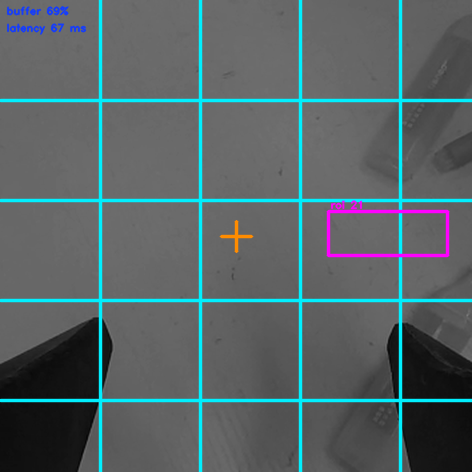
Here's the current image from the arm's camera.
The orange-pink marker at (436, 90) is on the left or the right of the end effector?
right
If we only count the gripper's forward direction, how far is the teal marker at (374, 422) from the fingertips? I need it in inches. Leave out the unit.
0.4
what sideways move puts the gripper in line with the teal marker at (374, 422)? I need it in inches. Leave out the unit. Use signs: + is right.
+2.0
